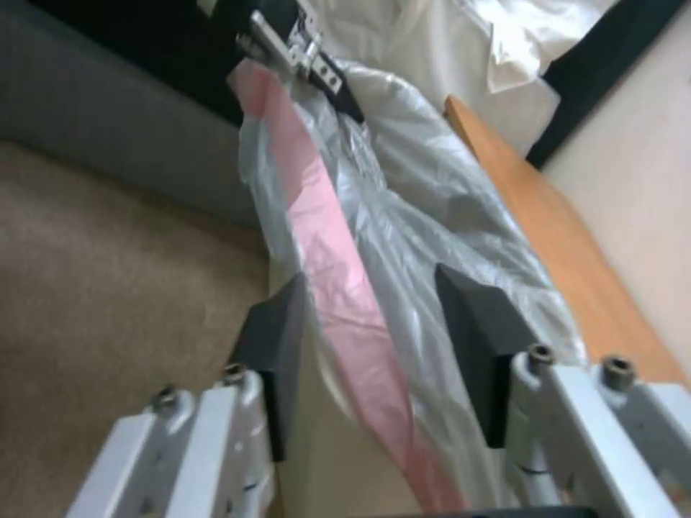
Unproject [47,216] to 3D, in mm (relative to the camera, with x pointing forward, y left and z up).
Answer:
(555, 477, 55)

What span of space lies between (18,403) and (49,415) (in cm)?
3.4

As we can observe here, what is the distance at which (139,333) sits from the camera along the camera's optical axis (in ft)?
1.76

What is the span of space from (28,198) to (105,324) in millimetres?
211

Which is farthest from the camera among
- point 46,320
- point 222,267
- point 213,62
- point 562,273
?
point 222,267

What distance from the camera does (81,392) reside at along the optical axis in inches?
18.07

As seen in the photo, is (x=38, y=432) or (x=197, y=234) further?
(x=197, y=234)

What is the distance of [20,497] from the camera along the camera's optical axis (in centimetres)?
38.3

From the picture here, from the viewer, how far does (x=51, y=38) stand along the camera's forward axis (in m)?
0.52

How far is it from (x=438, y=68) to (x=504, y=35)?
0.390 ft

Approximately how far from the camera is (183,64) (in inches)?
22.45

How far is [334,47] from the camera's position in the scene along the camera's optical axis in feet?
1.61

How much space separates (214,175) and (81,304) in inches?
11.14

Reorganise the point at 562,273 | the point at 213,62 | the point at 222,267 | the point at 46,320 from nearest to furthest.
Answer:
the point at 562,273 < the point at 46,320 < the point at 213,62 < the point at 222,267

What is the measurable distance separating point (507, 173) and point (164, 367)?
21.59 inches

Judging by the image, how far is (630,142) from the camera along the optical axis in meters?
0.62

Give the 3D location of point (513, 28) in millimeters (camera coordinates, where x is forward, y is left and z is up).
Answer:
(599, -289, 302)

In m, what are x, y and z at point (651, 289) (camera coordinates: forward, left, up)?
(0.542, -0.477, -0.033)

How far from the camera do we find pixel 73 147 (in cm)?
61.0

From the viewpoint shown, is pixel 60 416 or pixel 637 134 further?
pixel 637 134

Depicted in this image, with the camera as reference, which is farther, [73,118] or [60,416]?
[73,118]

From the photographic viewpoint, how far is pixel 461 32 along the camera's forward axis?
57.0 cm

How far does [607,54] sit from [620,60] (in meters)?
0.02
